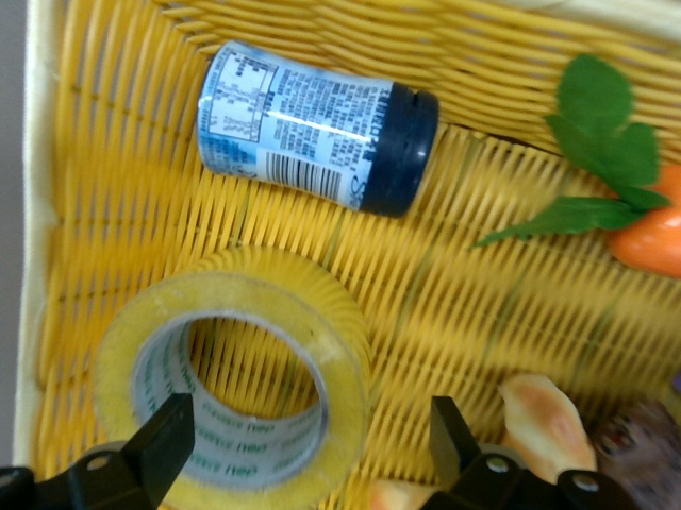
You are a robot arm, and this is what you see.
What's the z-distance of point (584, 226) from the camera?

0.15 meters

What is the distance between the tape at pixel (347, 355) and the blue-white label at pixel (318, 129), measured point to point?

0.08 meters

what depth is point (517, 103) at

0.15 meters

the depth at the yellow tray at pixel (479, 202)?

0.18 meters

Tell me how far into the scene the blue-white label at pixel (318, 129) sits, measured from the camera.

0.14 meters

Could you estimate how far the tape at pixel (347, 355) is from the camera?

0.15 meters

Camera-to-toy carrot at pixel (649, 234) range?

0.15 meters

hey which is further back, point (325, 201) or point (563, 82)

Point (325, 201)

